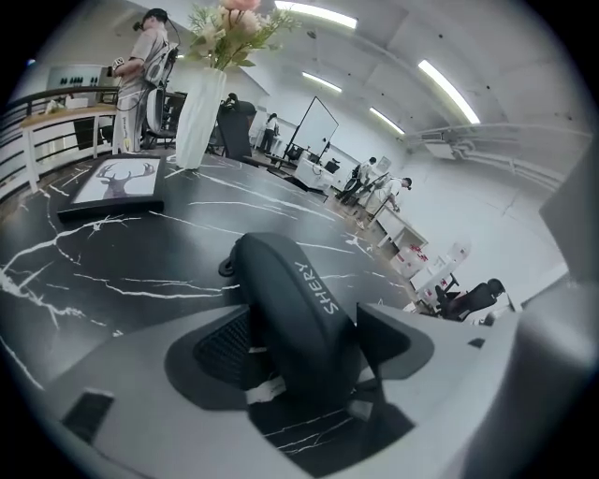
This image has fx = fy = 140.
### Distance of point (349,303) from the lens, in mm? Digits only.
186

### I'm trying to figure out if point (204,126) or point (287,324) is closer to the camera. Which?
point (287,324)

### Say whether point (216,268) is located less than 75 millimetres from the camera that shot this.
No.

### depth check: point (346,140) vs point (416,135), which is farther
point (346,140)

### Estimate the true distance between point (349,303) and point (346,140). In mm, please. Digits only.
5644

### distance point (418,147) and point (287,324)
In mm, please. Digits only.
6398

### the depth at point (418,147), in mm? Digits only.
3640

### Straight-line distance, point (216,268) to point (204,126), in mm? Digits only.
278

